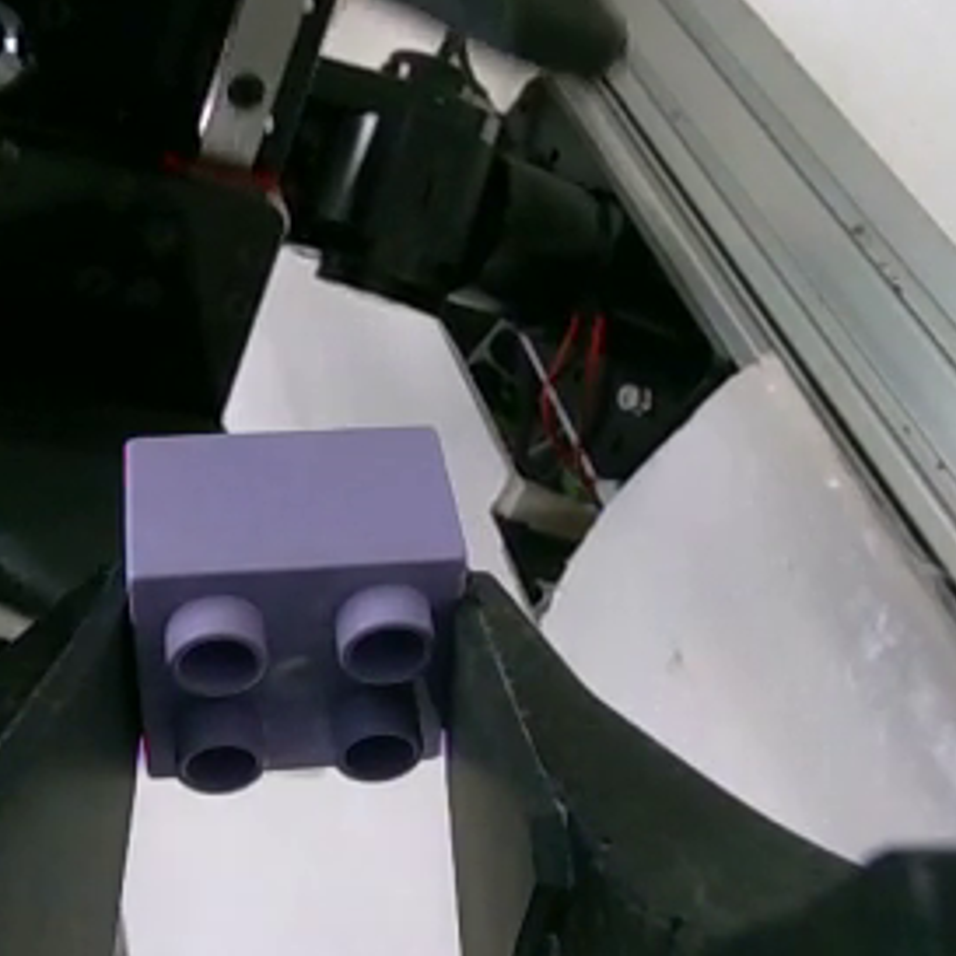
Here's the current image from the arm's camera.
### With the gripper opened to 0.05 m, will the purple lego fit between the fingers? Reply YES or NO.
YES.

### Please tell me the depth of the purple lego as seen from the camera. Reply in plain English.
The purple lego sits about 0.125 m away.

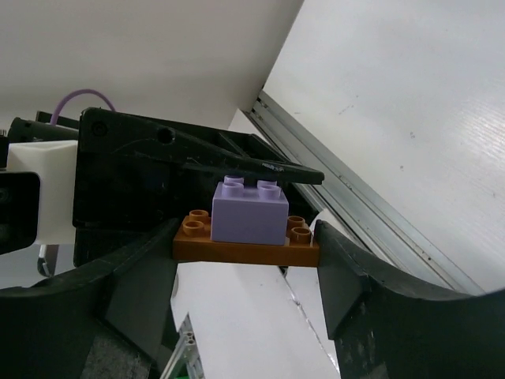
### With the gripper opened to 0.06 m, will the pale purple lego near (x=249, y=215) fit between the fingers? Reply YES or NO.
YES.

### Please tell me the depth of the orange plate as seen from the camera. Reply in plain English.
The orange plate sits about 0.130 m away.

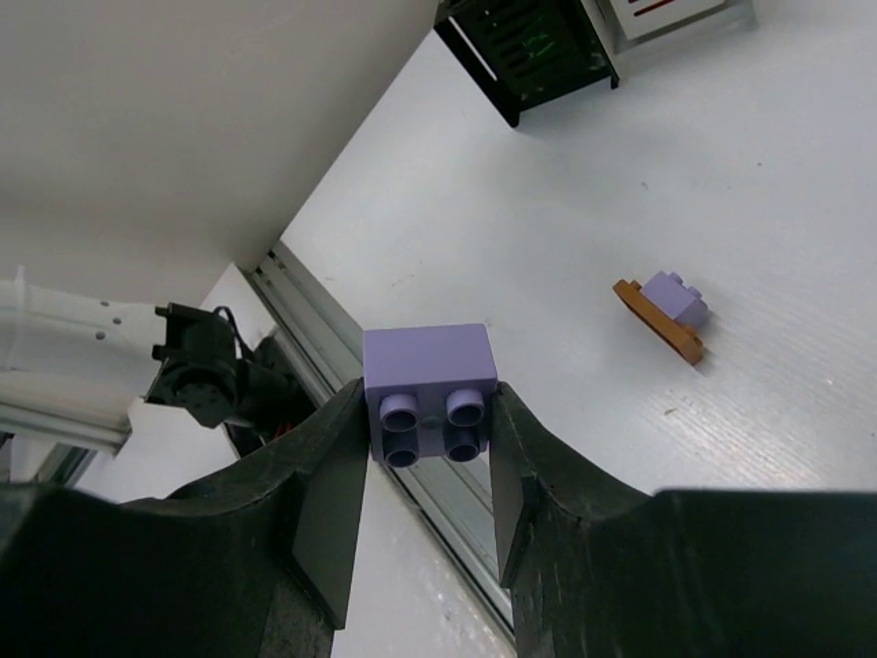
### Please tell me the depth of the purple lego near (x=430, y=376) as seen from the camera. Reply in plain English.
The purple lego near (x=430, y=376) sits about 0.129 m away.

